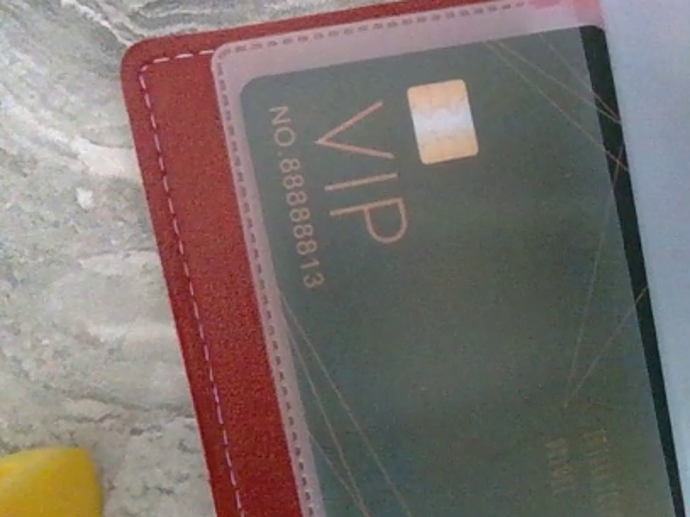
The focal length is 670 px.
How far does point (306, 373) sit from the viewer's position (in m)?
0.092

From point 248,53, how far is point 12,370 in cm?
5.6

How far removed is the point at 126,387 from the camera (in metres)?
0.101

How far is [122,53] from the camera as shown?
0.330 ft

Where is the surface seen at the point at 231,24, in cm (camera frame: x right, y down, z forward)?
(-1.7, -3.5, 10.1)

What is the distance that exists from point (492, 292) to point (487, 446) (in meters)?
0.022

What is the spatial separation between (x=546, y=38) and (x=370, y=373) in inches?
2.13

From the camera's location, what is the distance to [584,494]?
0.304 feet

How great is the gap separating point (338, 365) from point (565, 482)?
0.119 feet

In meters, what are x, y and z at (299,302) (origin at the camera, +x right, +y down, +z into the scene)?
(-0.006, 0.006, 0.092)

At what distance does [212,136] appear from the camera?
0.092m

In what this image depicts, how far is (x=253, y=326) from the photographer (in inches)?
3.65

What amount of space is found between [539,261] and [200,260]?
0.155 ft

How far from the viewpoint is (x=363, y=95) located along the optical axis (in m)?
0.093

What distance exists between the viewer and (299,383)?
0.303 feet

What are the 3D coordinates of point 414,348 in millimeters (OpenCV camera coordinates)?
(10, 12, 92)

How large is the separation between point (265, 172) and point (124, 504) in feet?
0.172

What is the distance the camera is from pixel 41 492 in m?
0.088
